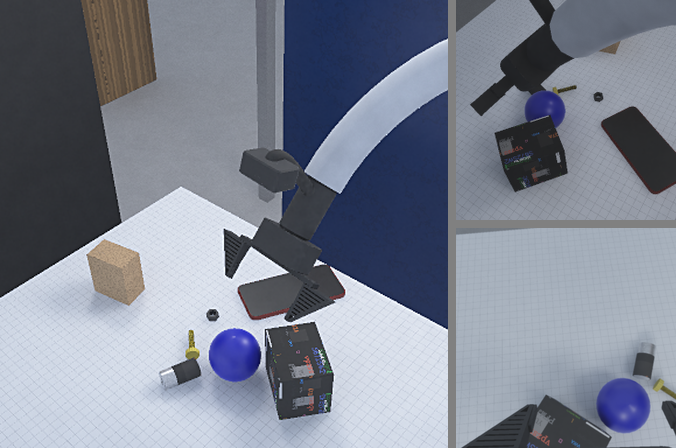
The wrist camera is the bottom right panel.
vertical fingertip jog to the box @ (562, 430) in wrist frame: 8 cm down
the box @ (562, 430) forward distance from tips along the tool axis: 5 cm
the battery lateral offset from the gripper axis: 8 cm right
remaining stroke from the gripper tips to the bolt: 13 cm
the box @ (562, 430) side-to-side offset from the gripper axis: 3 cm left
